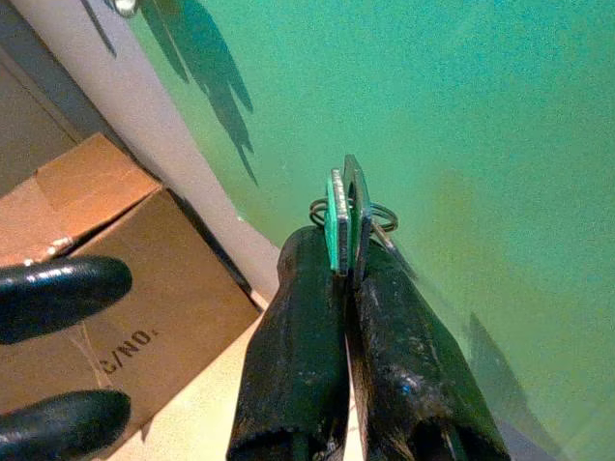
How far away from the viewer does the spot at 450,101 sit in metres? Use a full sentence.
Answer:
The z-distance from the camera to the spot at 450,101 is 0.096 m.
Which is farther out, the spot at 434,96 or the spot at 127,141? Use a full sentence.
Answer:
Of the pair the spot at 434,96 and the spot at 127,141, the one farther out is the spot at 127,141.
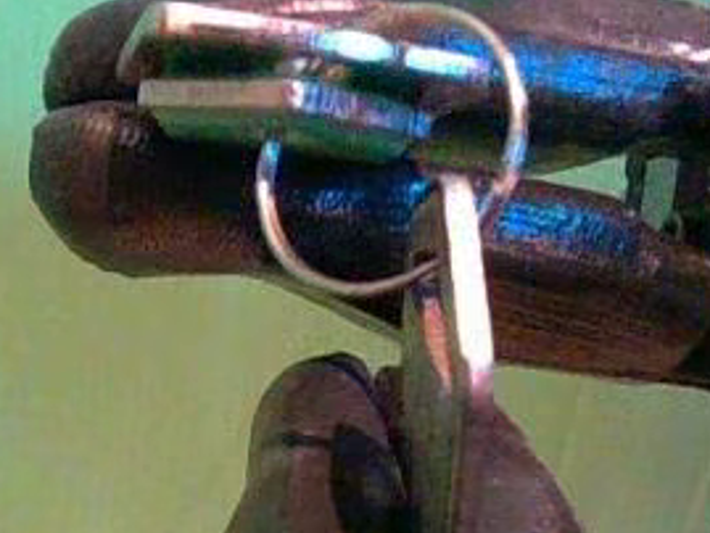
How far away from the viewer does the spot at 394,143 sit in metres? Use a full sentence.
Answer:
The z-distance from the camera to the spot at 394,143 is 0.074 m.
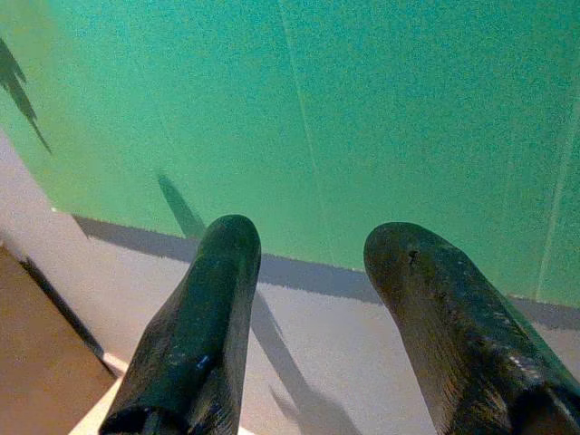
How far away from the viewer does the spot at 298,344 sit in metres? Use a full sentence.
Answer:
The z-distance from the camera to the spot at 298,344 is 0.389 m.
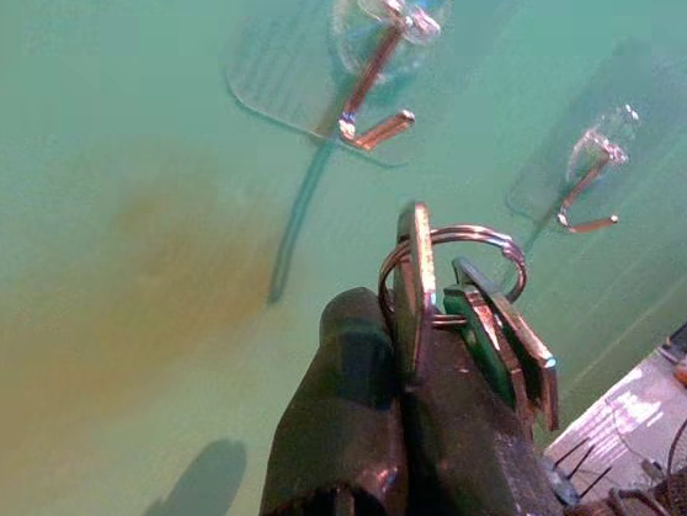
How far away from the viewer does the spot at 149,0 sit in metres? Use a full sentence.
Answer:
The z-distance from the camera to the spot at 149,0 is 0.091 m.
